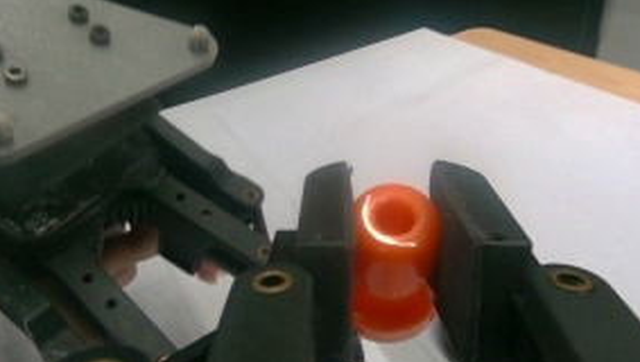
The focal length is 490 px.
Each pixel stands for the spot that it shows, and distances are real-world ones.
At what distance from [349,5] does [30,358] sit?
0.744 metres

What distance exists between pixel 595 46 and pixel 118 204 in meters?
1.803

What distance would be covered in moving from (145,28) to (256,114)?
1.174 feet

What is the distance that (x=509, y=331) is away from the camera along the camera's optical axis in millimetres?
68

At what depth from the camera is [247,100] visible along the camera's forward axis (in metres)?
0.505

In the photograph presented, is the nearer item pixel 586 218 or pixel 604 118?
pixel 586 218

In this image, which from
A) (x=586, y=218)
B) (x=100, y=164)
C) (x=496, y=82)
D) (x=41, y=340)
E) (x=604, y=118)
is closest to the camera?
(x=41, y=340)

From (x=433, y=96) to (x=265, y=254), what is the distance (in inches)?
13.33

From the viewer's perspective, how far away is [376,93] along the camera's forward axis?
0.480 meters

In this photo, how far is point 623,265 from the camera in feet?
0.860

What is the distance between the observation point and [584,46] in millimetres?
1474

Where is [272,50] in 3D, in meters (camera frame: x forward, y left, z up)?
(0.784, 0.074, 0.207)

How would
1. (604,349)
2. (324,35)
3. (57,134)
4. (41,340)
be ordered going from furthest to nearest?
(324,35)
(41,340)
(57,134)
(604,349)

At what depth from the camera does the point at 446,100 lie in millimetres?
450

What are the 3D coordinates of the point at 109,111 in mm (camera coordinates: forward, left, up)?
(111, 46, 15)

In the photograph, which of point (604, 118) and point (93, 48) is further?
point (604, 118)

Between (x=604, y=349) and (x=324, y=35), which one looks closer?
(x=604, y=349)

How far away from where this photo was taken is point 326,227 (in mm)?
70

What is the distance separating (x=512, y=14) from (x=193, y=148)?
117.0 cm

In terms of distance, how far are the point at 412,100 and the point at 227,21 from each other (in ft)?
1.312

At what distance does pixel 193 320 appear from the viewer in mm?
277

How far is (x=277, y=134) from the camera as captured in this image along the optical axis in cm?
43.8

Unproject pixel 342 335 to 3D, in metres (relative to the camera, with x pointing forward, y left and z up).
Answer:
(0.070, -0.003, -0.022)
